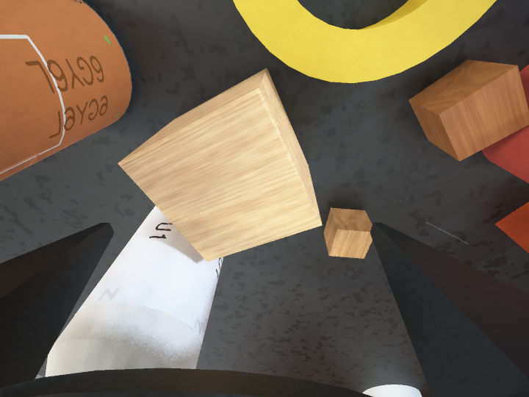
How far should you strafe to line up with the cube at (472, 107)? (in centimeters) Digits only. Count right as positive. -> 10.2
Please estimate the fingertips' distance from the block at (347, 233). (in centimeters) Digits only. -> 8.6
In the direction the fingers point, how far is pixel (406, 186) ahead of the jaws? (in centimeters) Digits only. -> 6.4
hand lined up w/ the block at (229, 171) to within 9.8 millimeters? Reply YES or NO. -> NO
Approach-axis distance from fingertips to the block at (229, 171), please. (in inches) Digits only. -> 0.2
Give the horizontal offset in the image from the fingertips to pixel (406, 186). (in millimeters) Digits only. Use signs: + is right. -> 108
